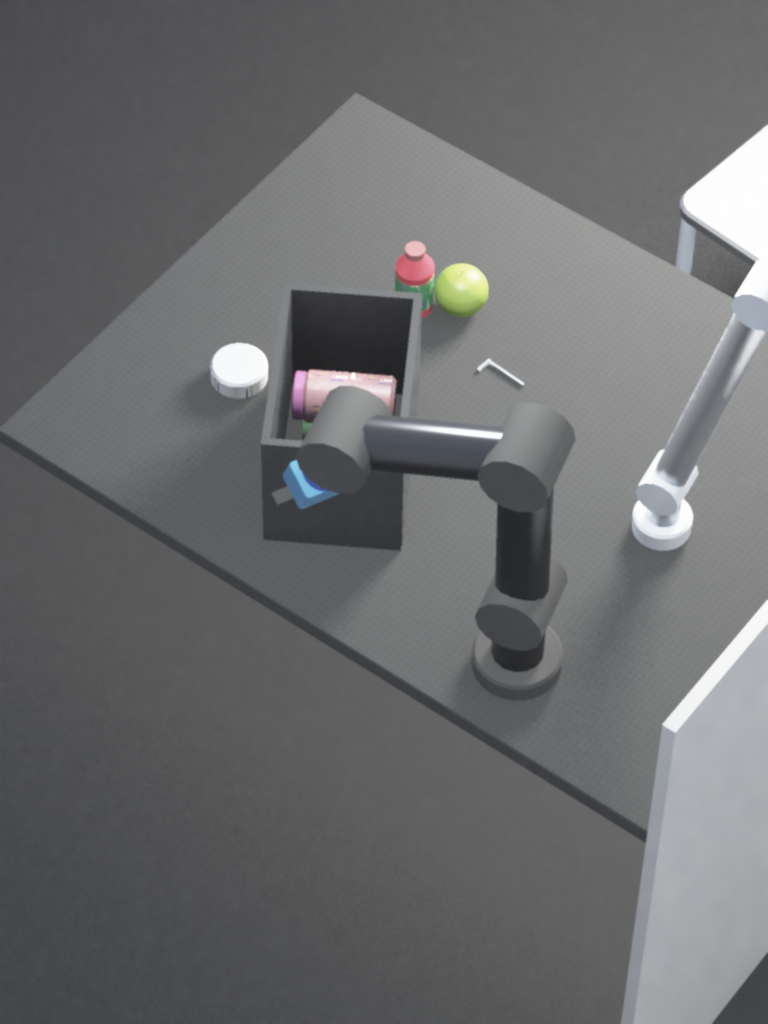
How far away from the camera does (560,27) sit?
6751 mm

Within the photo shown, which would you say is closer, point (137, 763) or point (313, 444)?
point (313, 444)

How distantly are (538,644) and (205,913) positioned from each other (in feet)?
3.738

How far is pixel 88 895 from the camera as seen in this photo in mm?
5504

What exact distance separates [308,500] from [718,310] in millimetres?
918

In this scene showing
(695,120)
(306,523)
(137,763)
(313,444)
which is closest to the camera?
(313,444)

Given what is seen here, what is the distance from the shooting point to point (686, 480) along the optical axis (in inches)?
187.22

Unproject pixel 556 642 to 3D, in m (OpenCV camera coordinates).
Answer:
(0.241, 0.182, 4.711)

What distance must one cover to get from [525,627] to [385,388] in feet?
1.509

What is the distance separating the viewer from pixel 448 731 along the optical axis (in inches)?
224.82

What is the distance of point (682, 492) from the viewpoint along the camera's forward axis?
15.646 ft

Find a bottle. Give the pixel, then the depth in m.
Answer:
(416, 274), 5.045 m

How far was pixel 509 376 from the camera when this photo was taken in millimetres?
5046

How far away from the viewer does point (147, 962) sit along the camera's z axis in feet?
17.813

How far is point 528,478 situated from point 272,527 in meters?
0.630

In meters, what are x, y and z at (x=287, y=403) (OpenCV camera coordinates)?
(-0.142, -0.160, 4.961)

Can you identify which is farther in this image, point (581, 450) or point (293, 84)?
point (293, 84)

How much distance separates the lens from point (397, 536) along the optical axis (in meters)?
4.824
